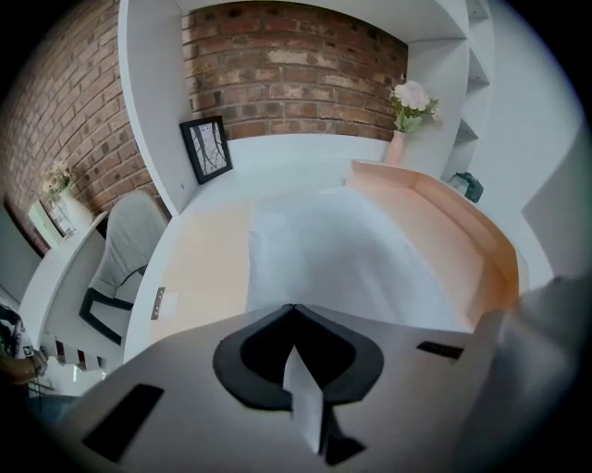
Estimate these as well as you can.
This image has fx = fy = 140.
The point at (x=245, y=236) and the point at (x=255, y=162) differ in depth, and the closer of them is the point at (x=245, y=236).
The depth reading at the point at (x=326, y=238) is 0.158 m.
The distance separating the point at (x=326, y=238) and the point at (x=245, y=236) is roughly 0.101 m.
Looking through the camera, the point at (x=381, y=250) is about 0.146 m away.
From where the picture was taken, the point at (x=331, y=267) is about 0.139 m away.
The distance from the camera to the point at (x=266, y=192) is 0.259 m.
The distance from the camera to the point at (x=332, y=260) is 0.143 m.
